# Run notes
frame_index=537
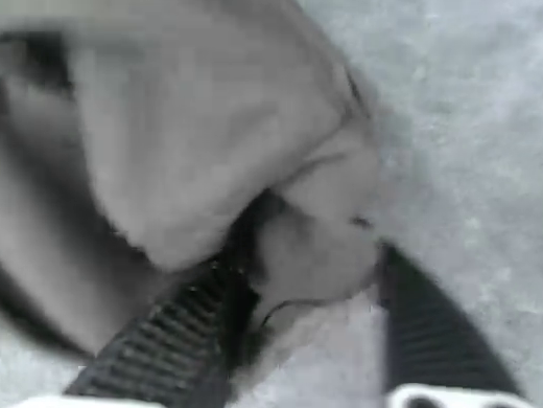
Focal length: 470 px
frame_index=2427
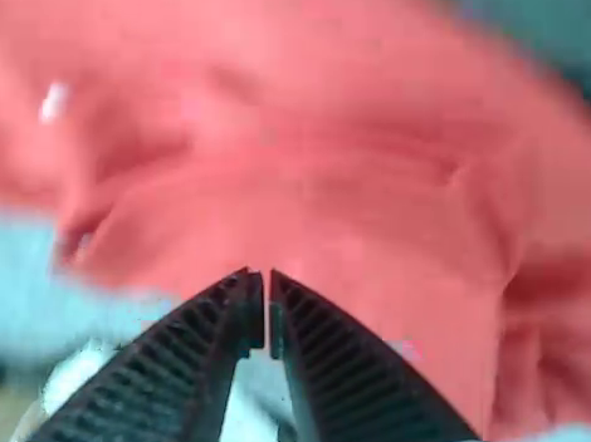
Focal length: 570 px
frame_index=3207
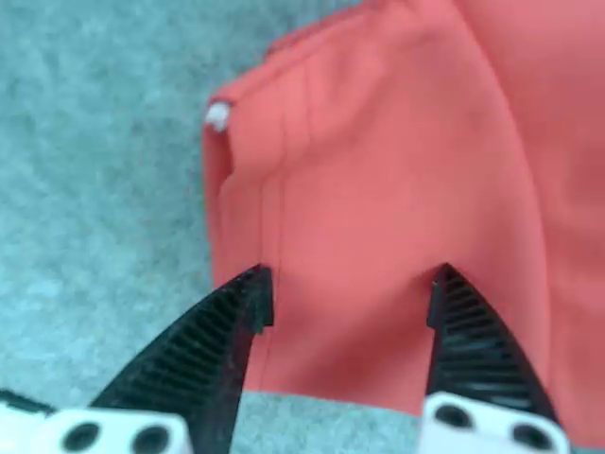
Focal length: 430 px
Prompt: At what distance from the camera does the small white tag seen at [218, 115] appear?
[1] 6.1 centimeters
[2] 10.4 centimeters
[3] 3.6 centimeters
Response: 2

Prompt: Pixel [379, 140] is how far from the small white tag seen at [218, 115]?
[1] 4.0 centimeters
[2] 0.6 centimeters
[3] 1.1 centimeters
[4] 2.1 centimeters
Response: 1

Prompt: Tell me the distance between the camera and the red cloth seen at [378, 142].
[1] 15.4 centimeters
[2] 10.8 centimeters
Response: 2

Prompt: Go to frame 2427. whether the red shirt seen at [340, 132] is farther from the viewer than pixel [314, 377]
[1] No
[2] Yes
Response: 2

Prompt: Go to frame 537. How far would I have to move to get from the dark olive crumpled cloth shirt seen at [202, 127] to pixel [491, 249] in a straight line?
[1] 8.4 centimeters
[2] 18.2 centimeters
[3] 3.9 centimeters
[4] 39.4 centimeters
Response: 1

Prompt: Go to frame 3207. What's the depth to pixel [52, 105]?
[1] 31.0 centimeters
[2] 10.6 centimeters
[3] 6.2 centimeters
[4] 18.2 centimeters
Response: 2

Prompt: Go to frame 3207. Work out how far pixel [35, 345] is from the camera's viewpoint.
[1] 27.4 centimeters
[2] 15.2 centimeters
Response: 2

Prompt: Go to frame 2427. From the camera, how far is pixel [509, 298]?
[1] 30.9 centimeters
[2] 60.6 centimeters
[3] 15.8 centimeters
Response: 3

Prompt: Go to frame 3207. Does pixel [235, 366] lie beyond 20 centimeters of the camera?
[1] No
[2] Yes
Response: 1

